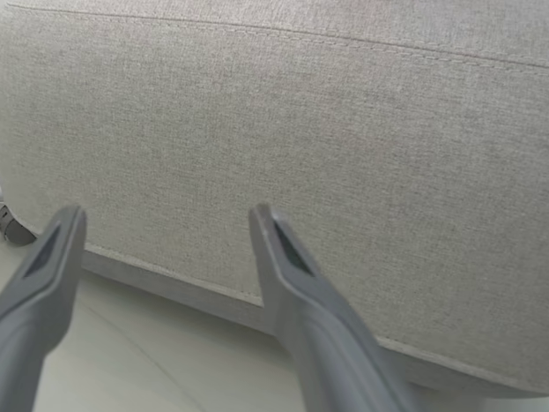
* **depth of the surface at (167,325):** 47.7 centimetres
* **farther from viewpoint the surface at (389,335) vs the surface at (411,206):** the surface at (389,335)
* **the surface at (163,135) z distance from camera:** 29.3 centimetres
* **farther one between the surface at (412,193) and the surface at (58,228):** the surface at (412,193)
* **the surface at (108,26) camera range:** 28.1 centimetres
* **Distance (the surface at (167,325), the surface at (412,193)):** 31.6 centimetres
